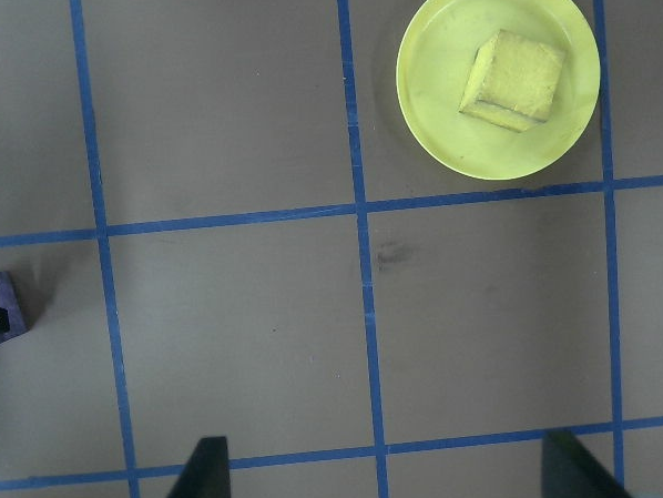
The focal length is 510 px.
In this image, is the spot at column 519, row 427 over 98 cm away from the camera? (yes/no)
no
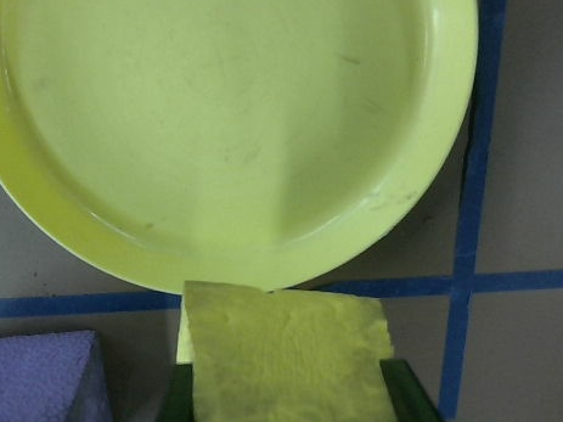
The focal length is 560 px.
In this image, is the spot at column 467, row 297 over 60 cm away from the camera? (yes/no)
no
